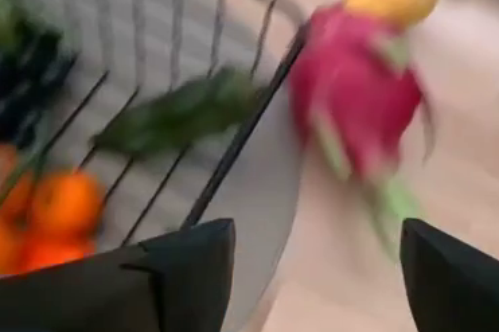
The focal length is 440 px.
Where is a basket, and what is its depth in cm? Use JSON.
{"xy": [162, 18], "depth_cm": 37.4}
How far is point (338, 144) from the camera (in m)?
0.278
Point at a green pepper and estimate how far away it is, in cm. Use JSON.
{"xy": [188, 114], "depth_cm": 27.9}
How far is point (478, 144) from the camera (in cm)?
36.0
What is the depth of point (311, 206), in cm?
32.2
